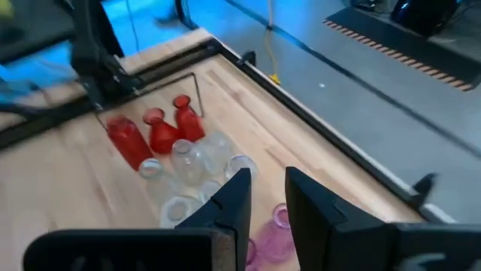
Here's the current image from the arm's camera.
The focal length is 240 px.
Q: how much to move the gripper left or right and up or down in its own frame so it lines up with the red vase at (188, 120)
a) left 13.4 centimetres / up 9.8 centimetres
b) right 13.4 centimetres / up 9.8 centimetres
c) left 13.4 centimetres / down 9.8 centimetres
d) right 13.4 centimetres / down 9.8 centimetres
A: c)
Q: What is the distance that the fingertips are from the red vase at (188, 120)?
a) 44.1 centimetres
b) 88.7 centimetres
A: a)
